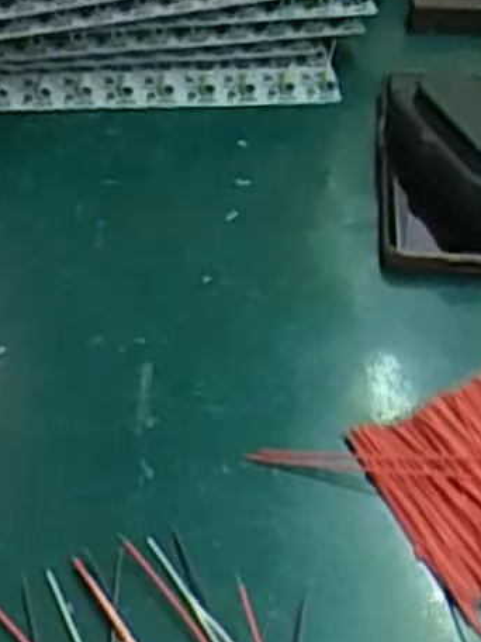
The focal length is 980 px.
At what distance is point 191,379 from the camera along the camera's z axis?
397mm

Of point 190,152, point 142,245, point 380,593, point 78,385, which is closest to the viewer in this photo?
point 380,593

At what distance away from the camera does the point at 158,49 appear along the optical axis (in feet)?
1.84

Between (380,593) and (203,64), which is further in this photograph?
(203,64)

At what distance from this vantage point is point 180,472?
36.2cm

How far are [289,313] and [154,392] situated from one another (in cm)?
7.2

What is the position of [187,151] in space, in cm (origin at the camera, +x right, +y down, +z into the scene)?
(-2.8, -8.7, 52.4)

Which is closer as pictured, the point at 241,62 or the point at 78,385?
the point at 78,385

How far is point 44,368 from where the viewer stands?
403 mm

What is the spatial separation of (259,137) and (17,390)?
20.9cm

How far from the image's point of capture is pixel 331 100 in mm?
560

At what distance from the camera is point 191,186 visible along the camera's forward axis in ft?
1.62

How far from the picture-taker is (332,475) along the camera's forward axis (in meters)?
0.36

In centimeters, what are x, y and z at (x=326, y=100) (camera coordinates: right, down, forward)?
(4.8, -12.0, 55.9)

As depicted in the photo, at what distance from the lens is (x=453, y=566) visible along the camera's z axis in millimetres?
331

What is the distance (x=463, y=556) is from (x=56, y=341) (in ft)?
0.62

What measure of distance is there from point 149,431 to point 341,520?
83 millimetres

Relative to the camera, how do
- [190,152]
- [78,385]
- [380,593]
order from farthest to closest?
[190,152]
[78,385]
[380,593]

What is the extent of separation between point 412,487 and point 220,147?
240mm

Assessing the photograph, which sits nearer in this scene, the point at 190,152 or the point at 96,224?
the point at 96,224

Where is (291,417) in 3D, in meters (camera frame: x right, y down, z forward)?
(0.020, 0.038, 0.383)

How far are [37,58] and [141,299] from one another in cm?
18.6

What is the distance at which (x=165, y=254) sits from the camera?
45.3 cm
